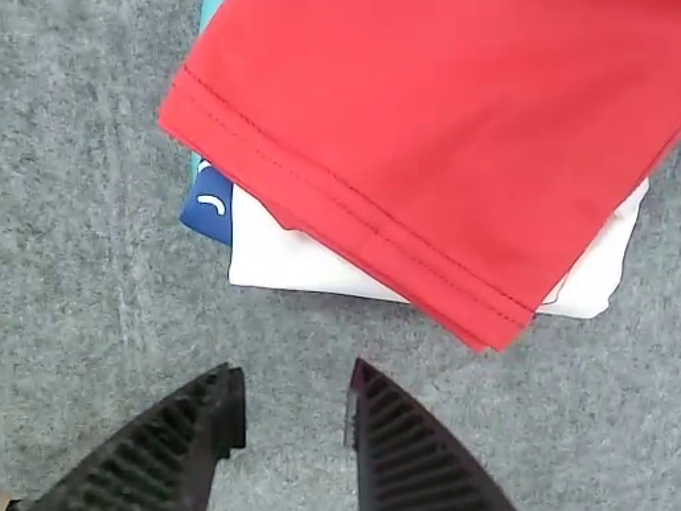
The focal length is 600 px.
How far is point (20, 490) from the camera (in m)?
0.272
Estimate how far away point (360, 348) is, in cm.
28.5
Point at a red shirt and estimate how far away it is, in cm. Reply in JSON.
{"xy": [447, 143], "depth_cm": 19.9}
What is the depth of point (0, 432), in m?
0.265
